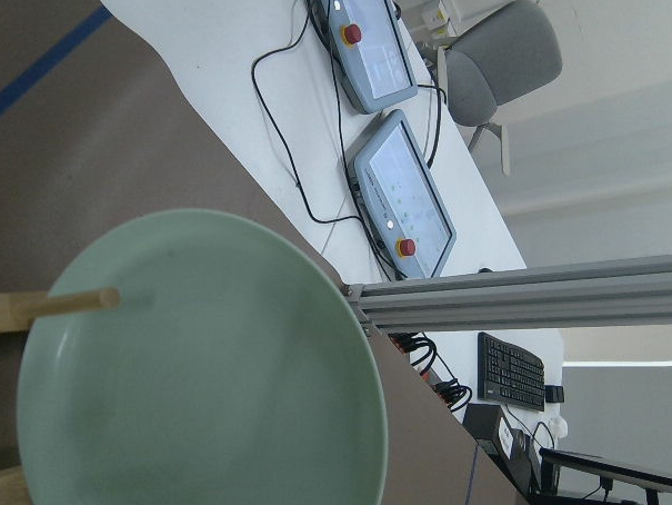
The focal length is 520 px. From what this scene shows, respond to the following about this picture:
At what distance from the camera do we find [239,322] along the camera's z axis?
0.769 ft

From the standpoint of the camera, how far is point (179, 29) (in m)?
0.581

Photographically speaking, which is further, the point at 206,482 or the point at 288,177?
the point at 288,177

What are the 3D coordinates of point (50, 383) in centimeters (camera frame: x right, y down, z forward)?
(-13.6, 6.2, 24.4)

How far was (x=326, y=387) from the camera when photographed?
0.221 m

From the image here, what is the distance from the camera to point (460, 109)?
185.7 cm

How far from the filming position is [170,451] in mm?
237

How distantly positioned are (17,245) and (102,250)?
0.418 ft

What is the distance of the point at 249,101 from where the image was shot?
2.167 feet

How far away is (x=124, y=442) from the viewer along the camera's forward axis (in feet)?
0.796

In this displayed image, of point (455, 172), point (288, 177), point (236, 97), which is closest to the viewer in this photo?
point (236, 97)

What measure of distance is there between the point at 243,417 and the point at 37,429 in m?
0.100

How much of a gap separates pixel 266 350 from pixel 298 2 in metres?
0.679

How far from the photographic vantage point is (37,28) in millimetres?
344

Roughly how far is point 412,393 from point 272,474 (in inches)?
20.84

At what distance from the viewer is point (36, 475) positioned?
0.774 ft

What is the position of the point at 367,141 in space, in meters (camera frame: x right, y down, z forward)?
(0.053, -0.189, 0.885)

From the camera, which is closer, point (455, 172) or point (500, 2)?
point (455, 172)

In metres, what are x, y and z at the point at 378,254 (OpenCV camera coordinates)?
(0.071, 0.003, 0.866)

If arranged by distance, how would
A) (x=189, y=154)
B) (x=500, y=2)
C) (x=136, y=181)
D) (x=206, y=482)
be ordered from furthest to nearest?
(x=500, y=2), (x=189, y=154), (x=136, y=181), (x=206, y=482)

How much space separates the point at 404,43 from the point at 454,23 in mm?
1418

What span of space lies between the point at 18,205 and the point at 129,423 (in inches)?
6.72

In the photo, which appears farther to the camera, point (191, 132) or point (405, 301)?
point (405, 301)
